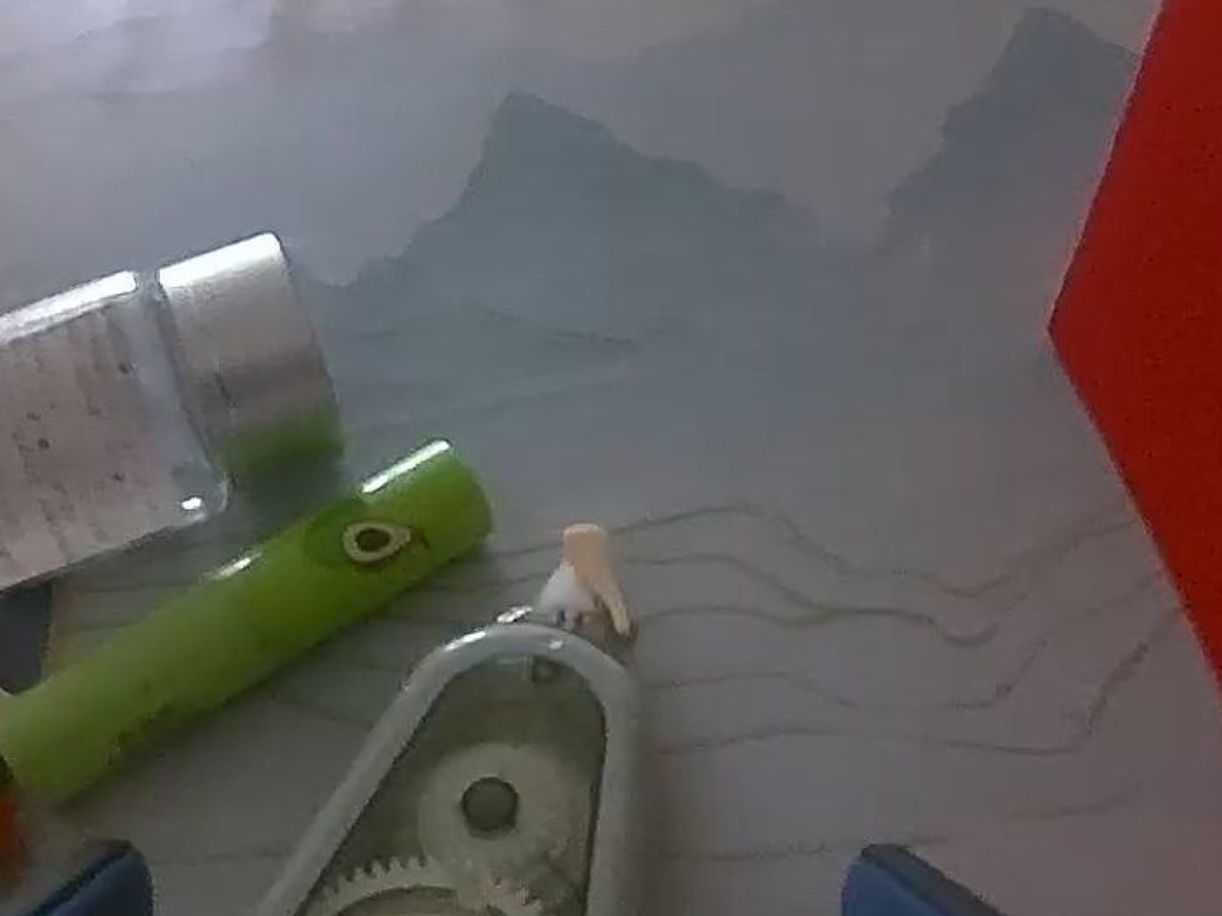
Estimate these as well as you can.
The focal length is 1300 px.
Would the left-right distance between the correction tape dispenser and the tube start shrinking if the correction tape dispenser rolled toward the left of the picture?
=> Yes
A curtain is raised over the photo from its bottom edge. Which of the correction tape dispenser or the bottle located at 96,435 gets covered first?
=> The correction tape dispenser
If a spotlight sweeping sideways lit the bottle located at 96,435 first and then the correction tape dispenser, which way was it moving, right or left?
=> Right
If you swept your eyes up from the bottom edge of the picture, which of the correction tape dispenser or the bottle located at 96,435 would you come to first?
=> The correction tape dispenser
